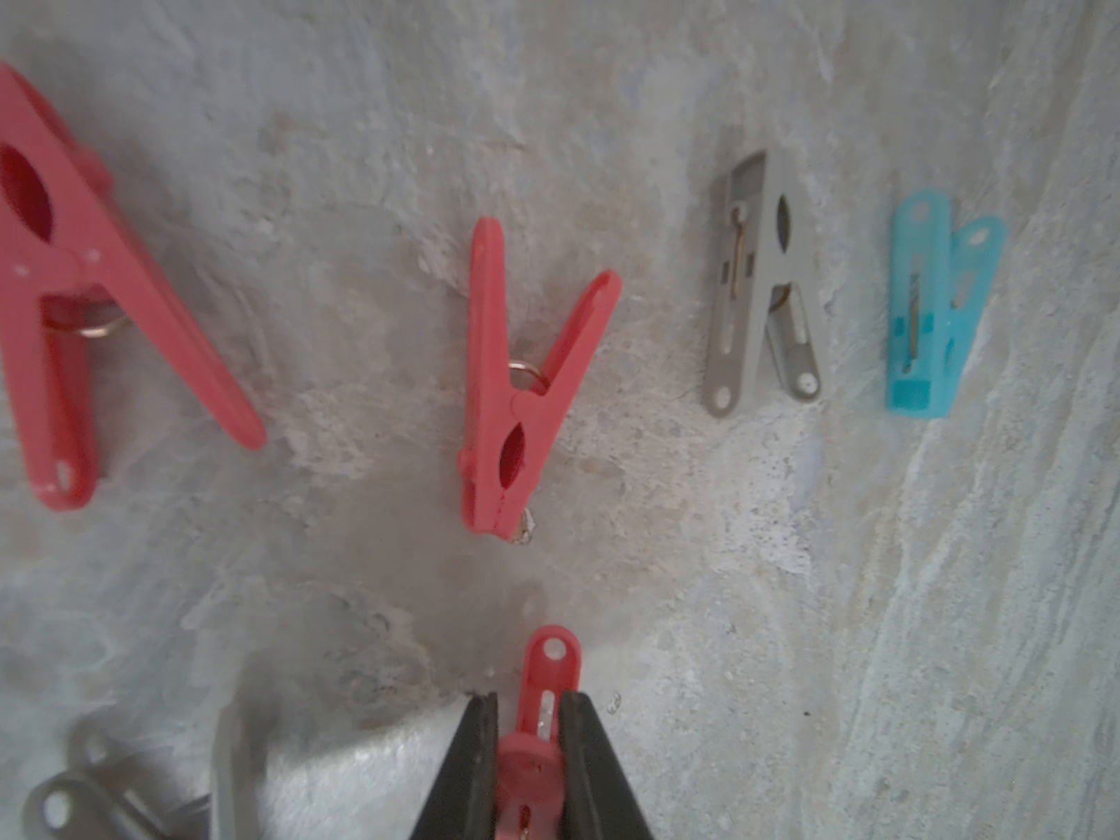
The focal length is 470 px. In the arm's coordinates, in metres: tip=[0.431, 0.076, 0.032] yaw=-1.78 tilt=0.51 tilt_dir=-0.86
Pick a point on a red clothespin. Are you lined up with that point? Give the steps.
Red clothespin: at (553, 657)
Going straight down, the gripper lands at: (526, 708)
Gap right in the image ≈ 0.009 m
Gap up in the image ≈ 0.004 m
Image right, in the arm's axes = (cos(yaw), sin(yaw)) = (cos(-1.78), sin(-1.78)) = (-0.208, -0.978)
Image up, in the arm's axes = (-sin(yaw), cos(yaw)) = (0.978, -0.208)
Move = gap right * image right + gap up * image up = 0.009 * (-0.208, -0.978) + 0.004 * (0.978, -0.208) = (0.002, -0.010) m
New position = tip + move = (0.431, 0.076) + (0.002, -0.010) = (0.433, 0.066) m
Length of the move = sqrt(0.002^2 + (-0.010)^2) = 0.010 m
Lined up (within 0.02 m)? 0.010 < 0.02, so yes
